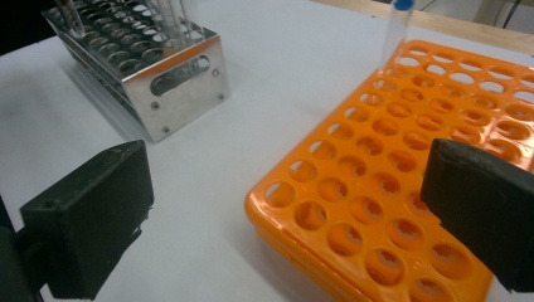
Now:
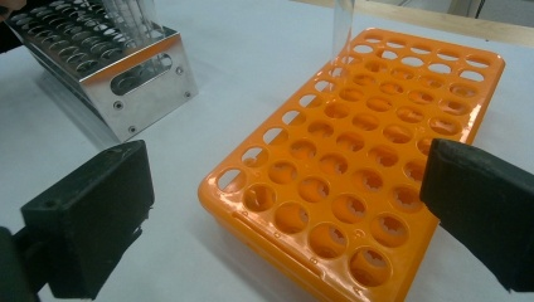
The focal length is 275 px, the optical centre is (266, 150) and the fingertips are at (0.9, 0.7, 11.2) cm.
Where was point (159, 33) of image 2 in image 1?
[199, 34]
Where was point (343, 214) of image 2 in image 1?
[398, 239]
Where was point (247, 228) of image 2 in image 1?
[298, 246]
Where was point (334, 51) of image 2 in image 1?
[382, 63]
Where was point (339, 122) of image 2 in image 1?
[388, 139]
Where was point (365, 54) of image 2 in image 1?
[412, 68]
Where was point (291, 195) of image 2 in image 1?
[343, 215]
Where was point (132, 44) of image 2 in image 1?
[172, 44]
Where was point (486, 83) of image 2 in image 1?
out of view
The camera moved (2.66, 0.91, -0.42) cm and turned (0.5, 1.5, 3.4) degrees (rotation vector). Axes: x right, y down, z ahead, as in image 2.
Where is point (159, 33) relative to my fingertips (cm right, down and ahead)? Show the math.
In image 1: (199, 34)
Lens distortion: small
With the camera's turn undone = (199, 34) rotated by (-0.5, -1.5, -3.4) degrees = (185, 40)
Disparity in x = 185 - 159 = 26 px
Pixels from centre = 185 - 266 = -81 px
Depth = (focal length * move right - pixels from centre * move ahead) / disparity = (275 * 2.66 - (-81) * (-0.42)) / 26 = (731.5 - 34.02) / 26 = 697.48 / 26 = 26.8 cm
Right of the camera: about -10.6 cm
Down from the camera: about -11.6 cm
From the fingertips = (right, down, depth) - fingertips = (-10.6, -11.6, 26.8) - (0.9, 0.7, 11.2) = (-11.5, -12.3, 15.6) cm
Between the fingers? no
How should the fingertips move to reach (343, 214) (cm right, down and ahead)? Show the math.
In image 1: (398, 239)
Lens distortion: small
With the camera's turn undone = (398, 239) rotated by (-0.5, -1.5, -3.4) degrees = (395, 233)
Disparity in x = 395 - 343 = 52 px
Pixels from centre = 395 - 266 = 129 px
Depth = (focal length * move right - pixels from centre * move ahead) / disparity = (275 * 2.66 - 129 * (-0.42)) / 52 = (731.5 - (-54.18)) / 52 = 785.68 / 52 = 15.1 cm
Right of the camera = (x - centre x) * depth / focal length = (343 - 266) * 15.1 / 275 = 4.2 cm
Down from the camera = (y - centre y) * depth / focal length = (214 - 150) * 15.1 / 275 = 3.5 cm
From the fingertips = (right, down, depth) - fingertips = (4.2, 3.5, 15.1) - (0.9, 0.7, 11.2) = (3.3, 2.8, 3.9) cm
Between the fingers? no
